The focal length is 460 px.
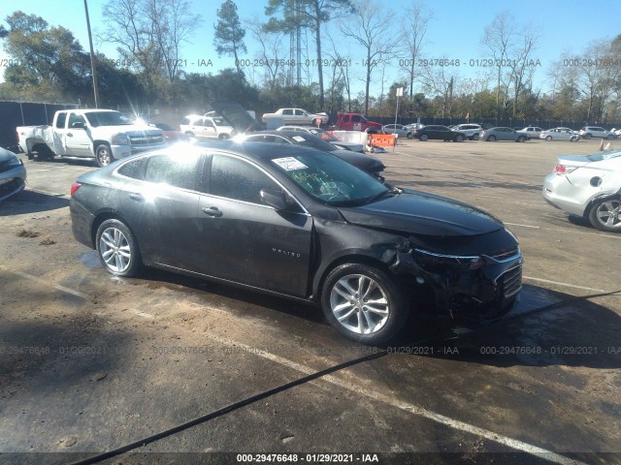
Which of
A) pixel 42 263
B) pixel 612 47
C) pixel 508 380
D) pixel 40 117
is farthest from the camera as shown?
pixel 612 47

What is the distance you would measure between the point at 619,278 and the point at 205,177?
509 cm

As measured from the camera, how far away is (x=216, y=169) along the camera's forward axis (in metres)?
4.54

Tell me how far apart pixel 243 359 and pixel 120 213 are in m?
2.46

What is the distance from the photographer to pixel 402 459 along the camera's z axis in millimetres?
2578

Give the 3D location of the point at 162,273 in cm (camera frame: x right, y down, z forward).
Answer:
(-173, 48, 536)

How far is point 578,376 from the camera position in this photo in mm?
3457

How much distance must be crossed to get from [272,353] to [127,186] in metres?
2.66

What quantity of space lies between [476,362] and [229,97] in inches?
1898

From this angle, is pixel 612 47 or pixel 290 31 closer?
pixel 290 31

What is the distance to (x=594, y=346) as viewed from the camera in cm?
392

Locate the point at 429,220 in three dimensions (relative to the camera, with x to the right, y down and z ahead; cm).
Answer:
(100, -10, 384)

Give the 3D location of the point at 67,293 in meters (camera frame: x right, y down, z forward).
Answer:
(-2.57, 0.64, 4.84)

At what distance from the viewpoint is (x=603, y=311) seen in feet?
15.2

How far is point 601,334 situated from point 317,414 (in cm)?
285

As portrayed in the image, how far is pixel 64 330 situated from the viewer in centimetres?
401

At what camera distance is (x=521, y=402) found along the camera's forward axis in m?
3.11

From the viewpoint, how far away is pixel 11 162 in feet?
30.5

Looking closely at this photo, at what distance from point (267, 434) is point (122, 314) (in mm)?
2246

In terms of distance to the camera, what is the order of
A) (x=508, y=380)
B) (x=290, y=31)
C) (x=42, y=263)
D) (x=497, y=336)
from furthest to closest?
(x=290, y=31) → (x=42, y=263) → (x=497, y=336) → (x=508, y=380)

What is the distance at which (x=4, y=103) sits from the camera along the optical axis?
23656 mm

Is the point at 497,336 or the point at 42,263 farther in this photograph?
the point at 42,263

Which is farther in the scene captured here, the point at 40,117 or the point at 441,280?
the point at 40,117
